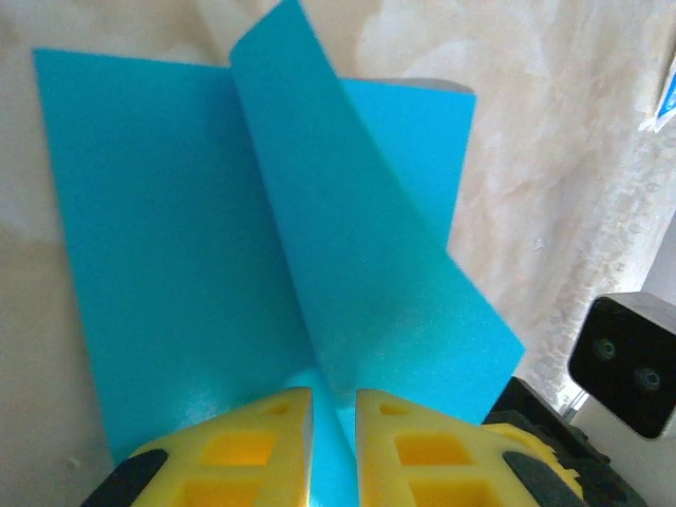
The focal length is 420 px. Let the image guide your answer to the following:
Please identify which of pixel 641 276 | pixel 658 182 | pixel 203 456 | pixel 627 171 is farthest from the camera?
pixel 641 276

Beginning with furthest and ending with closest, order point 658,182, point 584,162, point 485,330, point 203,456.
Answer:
point 658,182 → point 584,162 → point 485,330 → point 203,456

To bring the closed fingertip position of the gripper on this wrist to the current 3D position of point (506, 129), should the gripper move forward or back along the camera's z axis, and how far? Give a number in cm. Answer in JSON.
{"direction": "forward", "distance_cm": 3.5}

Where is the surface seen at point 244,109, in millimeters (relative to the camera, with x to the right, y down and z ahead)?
(-13, -23, 63)

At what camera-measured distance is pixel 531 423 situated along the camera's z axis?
183 mm

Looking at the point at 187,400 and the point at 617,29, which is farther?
the point at 617,29

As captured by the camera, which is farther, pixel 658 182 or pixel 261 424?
pixel 658 182

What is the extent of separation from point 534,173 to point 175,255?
0.140 m

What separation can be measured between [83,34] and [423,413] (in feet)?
0.255

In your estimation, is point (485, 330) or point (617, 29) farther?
point (617, 29)

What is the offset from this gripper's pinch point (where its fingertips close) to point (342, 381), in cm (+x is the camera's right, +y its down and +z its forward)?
(0.2, -0.6, 0.1)

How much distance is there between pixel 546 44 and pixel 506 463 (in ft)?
0.408

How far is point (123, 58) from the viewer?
0.171 ft

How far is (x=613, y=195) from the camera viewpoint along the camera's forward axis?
10.02 inches

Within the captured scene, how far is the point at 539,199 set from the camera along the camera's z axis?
0.169m

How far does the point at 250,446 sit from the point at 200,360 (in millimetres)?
18

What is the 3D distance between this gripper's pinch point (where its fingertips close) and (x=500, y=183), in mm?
93

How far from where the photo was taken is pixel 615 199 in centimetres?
25.9

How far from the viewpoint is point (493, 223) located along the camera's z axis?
14.6cm

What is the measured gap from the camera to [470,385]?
100 mm

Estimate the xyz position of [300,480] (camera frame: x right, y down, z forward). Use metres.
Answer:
(-0.005, 0.035, 0.065)

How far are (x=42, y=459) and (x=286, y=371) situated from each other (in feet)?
0.150

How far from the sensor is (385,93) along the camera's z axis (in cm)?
8.5

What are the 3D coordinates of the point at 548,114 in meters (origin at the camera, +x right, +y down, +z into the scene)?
(0.078, -0.051, 0.147)

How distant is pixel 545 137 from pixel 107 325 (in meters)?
0.154

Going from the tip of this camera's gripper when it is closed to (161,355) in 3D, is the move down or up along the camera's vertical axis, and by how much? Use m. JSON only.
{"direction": "up", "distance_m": 0.017}

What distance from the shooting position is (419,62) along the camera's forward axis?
9.1 cm
